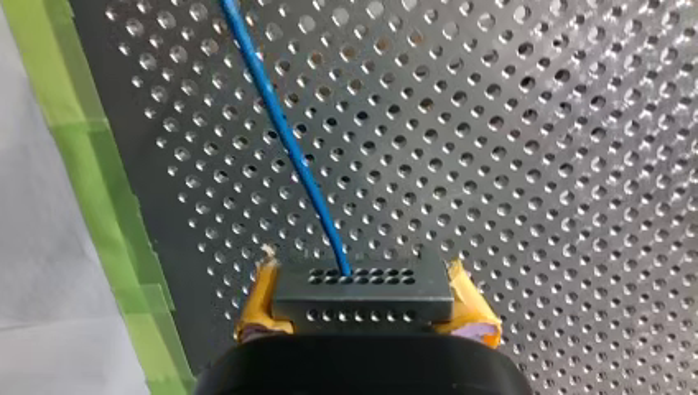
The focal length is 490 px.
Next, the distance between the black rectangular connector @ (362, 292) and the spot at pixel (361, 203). 0.222 meters
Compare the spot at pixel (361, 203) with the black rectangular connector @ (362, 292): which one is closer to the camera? the black rectangular connector @ (362, 292)
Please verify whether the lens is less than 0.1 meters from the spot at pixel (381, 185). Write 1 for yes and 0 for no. 0
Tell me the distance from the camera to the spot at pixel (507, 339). 0.379 meters
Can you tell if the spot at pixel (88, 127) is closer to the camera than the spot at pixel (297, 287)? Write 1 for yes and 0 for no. 0
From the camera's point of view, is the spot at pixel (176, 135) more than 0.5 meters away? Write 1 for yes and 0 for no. 0
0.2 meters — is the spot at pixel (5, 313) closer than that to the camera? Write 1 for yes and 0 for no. 0
